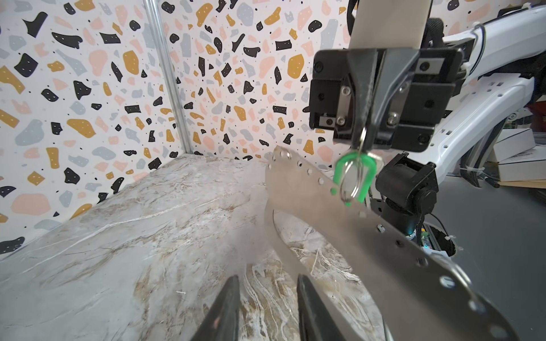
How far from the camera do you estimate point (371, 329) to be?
0.861 ft

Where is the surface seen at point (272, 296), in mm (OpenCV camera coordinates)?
(4, 178, 306)

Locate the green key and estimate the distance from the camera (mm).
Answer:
[338, 171], 107 mm

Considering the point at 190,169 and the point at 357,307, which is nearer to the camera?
the point at 357,307

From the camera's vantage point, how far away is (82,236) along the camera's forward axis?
0.435 meters

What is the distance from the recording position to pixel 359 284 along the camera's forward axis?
0.317 metres

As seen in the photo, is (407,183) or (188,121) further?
(188,121)

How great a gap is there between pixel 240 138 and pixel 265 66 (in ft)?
0.893

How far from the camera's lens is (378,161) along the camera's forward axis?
0.109 m

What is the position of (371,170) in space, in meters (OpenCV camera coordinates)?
(0.053, -0.003, 0.100)

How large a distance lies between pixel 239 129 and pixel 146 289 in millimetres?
583

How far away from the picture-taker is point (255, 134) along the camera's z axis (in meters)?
0.765

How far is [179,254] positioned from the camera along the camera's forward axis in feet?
1.252

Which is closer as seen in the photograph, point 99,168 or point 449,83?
point 449,83

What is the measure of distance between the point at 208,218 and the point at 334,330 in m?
0.443

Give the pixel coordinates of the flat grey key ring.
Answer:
[384,259]

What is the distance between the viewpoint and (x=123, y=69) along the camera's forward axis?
598 millimetres

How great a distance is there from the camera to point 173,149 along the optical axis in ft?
2.677
